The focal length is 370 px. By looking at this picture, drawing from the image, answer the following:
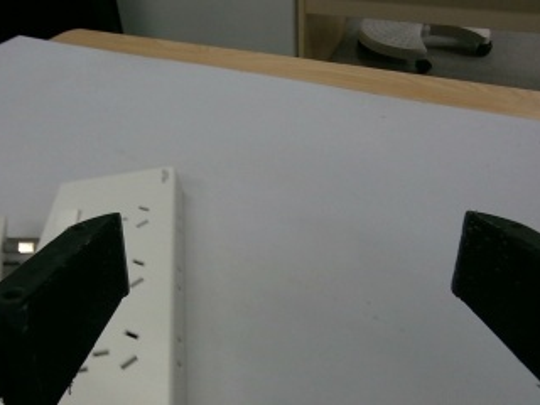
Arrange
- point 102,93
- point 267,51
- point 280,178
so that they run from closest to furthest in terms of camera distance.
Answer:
1. point 280,178
2. point 102,93
3. point 267,51

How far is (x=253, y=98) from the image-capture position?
1.241 ft

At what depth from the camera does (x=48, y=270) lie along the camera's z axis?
2.62 inches

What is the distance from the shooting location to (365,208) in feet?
0.855

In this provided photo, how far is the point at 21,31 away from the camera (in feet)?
3.399

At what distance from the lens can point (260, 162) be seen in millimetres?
303

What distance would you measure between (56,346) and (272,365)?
0.459ft

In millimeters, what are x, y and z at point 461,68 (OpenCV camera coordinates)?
(829, -582, 1609)

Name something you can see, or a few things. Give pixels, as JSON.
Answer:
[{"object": "power strip", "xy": [132, 286]}]

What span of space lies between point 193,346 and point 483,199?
0.708 ft

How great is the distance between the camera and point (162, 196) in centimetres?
24.4

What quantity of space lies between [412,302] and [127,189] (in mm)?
195

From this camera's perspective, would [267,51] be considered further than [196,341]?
Yes

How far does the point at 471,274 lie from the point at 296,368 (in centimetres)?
11.9

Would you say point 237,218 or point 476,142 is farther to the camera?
point 476,142

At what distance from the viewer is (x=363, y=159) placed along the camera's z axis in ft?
0.981

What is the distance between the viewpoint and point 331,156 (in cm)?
30.4

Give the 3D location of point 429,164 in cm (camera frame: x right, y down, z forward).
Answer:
(12.4, -3.0, 29.0)
